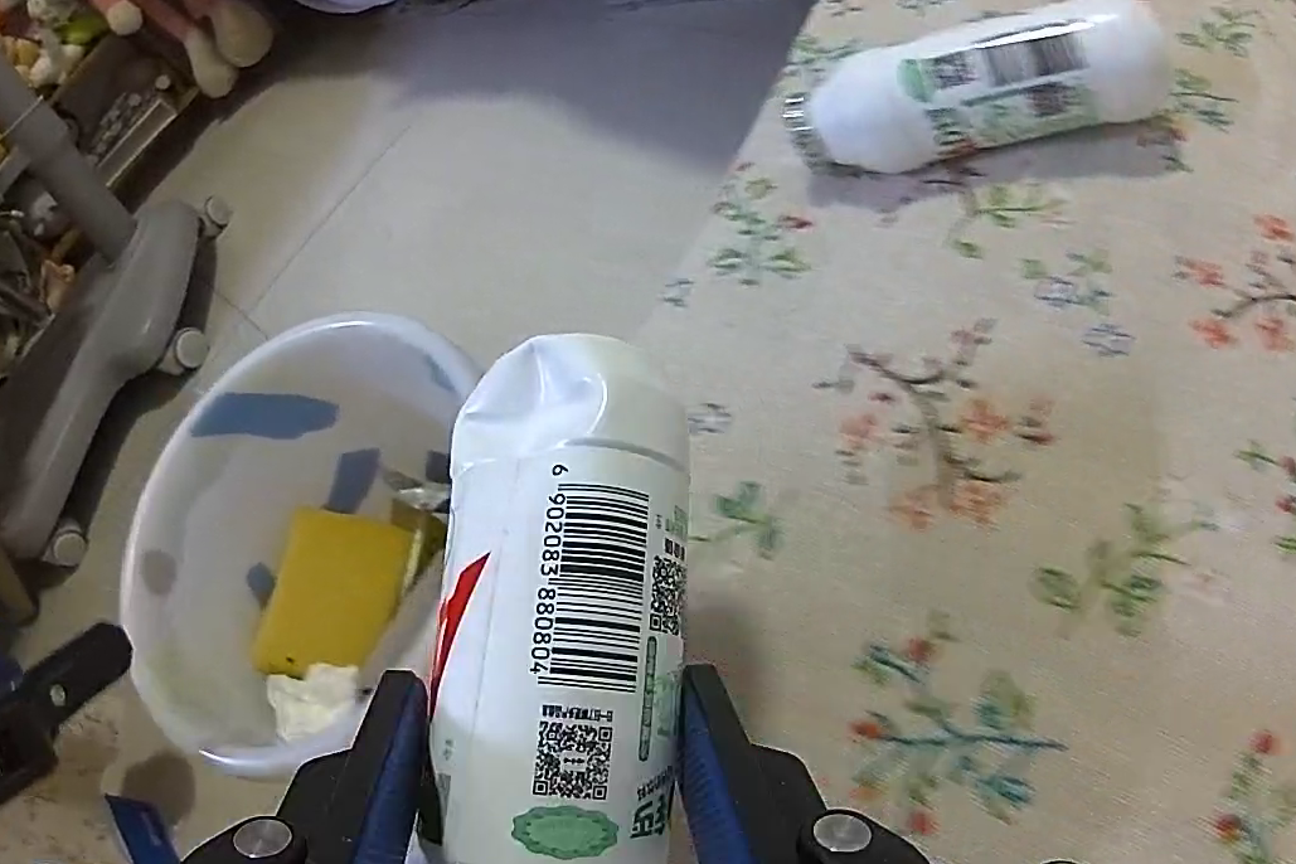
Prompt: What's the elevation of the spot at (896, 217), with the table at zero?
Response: Its height is 0.000 m.

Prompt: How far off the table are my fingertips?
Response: The tips are 0.047 m up.

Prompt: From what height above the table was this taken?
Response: The camera is at 0.163 m.

